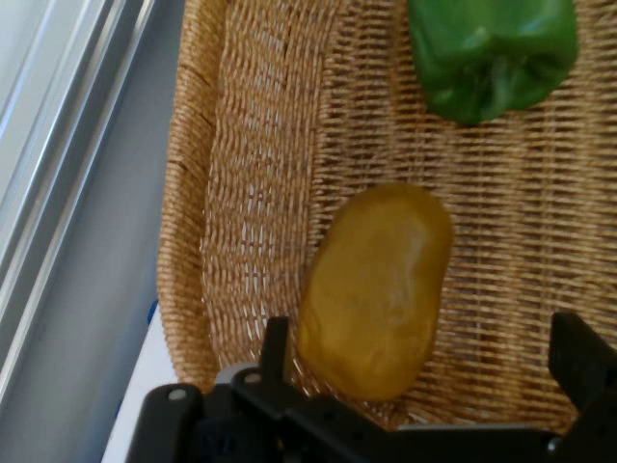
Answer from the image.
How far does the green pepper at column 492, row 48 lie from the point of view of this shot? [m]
~0.229 meters

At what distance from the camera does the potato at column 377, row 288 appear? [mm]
~229 millimeters

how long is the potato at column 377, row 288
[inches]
~3.6 inches

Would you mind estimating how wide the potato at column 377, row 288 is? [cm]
~5.5 centimeters

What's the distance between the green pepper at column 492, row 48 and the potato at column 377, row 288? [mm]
~104 millimeters

